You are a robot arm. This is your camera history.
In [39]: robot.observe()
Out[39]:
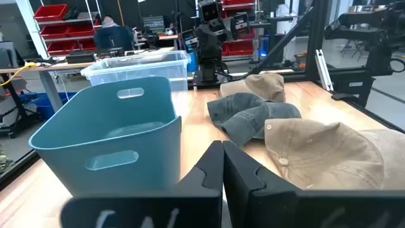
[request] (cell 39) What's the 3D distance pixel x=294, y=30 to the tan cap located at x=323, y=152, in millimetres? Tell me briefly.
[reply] 496 mm
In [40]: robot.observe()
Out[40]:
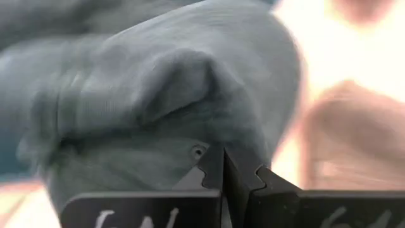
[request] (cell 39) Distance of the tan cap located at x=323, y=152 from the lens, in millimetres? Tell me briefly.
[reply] 326 mm, roughly.
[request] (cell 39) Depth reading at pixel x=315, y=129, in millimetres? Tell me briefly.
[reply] Depth: 333 mm.
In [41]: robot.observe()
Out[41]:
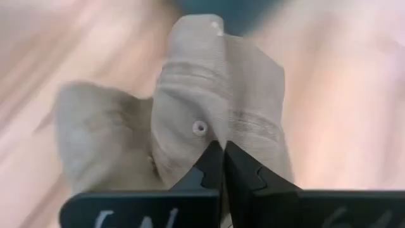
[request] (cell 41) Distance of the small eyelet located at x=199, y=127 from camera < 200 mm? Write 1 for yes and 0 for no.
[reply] 1
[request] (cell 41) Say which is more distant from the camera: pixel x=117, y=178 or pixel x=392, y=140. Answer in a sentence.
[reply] Pixel x=392, y=140 is farther.
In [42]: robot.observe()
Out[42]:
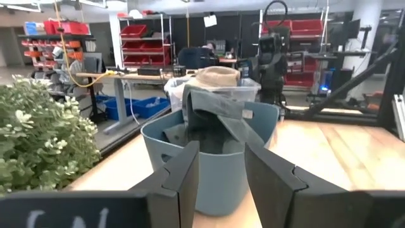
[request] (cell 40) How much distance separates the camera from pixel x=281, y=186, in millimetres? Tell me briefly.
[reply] Approximately 60 mm.
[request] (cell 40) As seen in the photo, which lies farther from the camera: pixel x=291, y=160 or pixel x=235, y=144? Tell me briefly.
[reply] Pixel x=291, y=160, by depth.
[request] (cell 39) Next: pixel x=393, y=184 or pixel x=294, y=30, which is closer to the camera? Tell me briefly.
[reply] Pixel x=393, y=184, it seems.
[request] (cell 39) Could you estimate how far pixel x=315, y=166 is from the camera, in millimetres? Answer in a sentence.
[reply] I'd estimate 319 mm.
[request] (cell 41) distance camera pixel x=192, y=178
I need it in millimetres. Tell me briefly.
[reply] 66 mm from the camera.
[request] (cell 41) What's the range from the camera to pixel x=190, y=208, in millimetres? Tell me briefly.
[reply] Around 34 mm.
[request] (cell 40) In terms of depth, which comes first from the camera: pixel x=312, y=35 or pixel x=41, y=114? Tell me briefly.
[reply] Pixel x=41, y=114.
